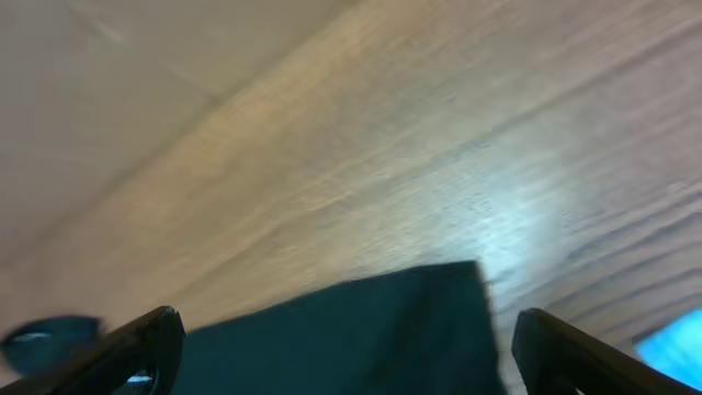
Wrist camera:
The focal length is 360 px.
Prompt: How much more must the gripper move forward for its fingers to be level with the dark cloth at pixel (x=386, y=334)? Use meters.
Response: 0.111 m

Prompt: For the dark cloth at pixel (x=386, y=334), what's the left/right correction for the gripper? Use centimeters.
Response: 2.6 cm right

